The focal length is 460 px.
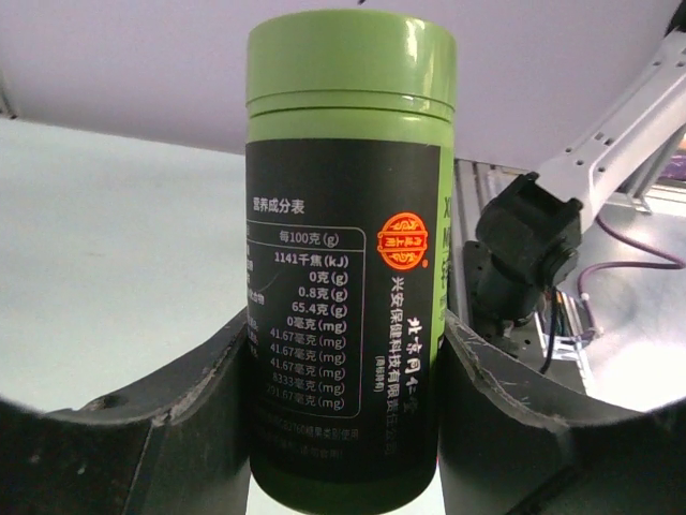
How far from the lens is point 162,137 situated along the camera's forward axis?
2.517 ft

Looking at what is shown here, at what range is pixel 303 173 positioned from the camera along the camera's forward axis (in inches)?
3.67

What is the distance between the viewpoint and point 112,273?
48.8 centimetres

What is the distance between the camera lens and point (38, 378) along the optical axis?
39.3 centimetres

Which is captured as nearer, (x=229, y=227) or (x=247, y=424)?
(x=247, y=424)

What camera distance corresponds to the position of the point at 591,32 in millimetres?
587

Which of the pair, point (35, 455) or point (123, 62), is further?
point (123, 62)

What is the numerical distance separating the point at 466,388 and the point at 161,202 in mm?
559

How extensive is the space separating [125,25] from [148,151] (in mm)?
179

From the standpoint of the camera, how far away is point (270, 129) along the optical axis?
0.316 feet

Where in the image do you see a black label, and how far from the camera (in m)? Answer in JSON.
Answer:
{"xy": [327, 322], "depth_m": 0.096}

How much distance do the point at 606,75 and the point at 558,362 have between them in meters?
0.417

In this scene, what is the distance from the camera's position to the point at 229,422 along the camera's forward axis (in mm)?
99

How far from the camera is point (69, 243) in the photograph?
20.34 inches

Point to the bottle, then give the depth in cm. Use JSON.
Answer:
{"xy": [348, 268], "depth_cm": 9.4}

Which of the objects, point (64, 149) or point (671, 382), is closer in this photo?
point (671, 382)

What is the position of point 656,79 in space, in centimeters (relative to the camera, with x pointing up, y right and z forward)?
(15.1, 26.6, 38.0)

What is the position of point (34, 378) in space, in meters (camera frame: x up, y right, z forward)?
(-0.102, -0.260, 0.393)

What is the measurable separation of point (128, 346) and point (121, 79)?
1.563 ft
